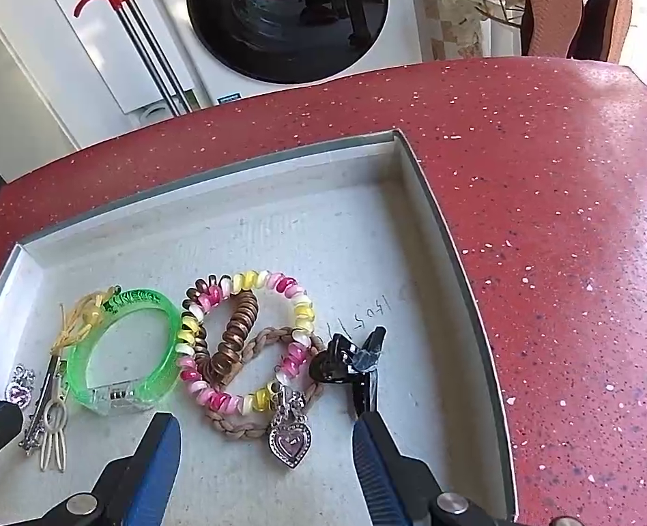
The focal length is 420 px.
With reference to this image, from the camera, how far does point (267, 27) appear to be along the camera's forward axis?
94.5cm

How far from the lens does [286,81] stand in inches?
42.37

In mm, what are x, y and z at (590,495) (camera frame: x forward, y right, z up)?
(127, 114, -88)

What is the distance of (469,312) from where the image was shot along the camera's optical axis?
0.157 m

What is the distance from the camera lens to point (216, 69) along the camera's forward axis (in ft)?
3.394

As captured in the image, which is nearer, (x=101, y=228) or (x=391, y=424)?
(x=391, y=424)

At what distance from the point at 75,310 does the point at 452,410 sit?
22.5cm

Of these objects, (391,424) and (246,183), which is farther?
(246,183)

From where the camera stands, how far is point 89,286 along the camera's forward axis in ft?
0.836

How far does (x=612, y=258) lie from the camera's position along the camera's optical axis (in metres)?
0.195

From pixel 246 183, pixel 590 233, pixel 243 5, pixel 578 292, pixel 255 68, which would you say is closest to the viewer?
pixel 578 292

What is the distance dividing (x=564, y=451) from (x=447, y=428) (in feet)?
0.179

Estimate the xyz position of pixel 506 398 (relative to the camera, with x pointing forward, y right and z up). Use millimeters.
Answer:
(163, 81, -55)

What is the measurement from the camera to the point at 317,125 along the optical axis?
12.69 inches

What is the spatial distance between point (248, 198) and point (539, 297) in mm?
180

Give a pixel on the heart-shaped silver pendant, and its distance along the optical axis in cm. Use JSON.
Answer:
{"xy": [291, 444], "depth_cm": 15.7}

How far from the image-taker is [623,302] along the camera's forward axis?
177 mm

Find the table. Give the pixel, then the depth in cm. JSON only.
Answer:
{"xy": [617, 275], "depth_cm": 18.7}

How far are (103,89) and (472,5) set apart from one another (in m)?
0.980
